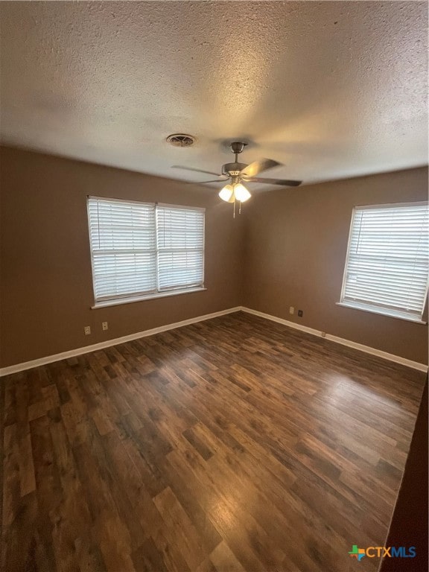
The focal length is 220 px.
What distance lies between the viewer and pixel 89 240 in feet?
9.40

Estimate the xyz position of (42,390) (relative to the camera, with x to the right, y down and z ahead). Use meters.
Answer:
(-1.77, 1.08, 2.28)

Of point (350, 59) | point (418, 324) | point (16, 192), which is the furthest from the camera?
point (418, 324)

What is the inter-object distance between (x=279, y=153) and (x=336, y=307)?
7.95 ft

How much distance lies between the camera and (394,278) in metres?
2.93

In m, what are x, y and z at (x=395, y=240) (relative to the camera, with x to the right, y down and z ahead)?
(2.35, -0.59, 2.87)

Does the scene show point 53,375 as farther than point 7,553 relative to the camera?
Yes

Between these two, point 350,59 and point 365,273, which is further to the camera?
point 365,273

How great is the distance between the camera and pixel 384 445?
1.75 m

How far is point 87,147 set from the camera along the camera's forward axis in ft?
7.28

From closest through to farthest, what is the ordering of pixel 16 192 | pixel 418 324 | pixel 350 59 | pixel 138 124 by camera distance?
pixel 350 59 → pixel 138 124 → pixel 16 192 → pixel 418 324

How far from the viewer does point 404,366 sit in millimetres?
2865

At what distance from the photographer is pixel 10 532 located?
1.20m

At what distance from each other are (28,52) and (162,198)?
237cm

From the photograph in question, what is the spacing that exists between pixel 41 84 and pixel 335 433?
3173 mm

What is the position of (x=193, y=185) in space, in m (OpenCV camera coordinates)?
(-0.35, -1.67, 3.70)

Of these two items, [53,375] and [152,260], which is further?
[152,260]

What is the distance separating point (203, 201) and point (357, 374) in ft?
11.2

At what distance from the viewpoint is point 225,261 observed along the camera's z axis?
448 cm

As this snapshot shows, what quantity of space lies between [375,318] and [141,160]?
3.66 m

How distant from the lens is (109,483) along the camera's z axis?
144 centimetres

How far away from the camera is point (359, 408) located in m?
2.15

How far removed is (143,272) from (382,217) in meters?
3.46
